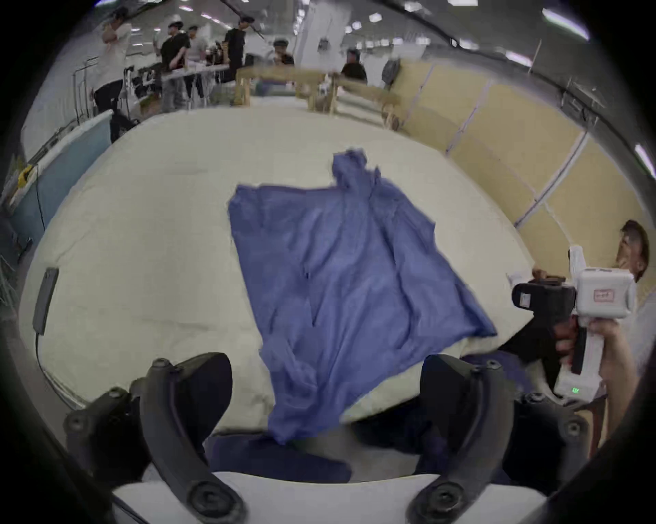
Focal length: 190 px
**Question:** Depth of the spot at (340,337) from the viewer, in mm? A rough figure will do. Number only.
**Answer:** 233

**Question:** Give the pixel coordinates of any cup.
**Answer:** Cup not visible.

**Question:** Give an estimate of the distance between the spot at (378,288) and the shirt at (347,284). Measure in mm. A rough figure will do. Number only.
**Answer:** 50

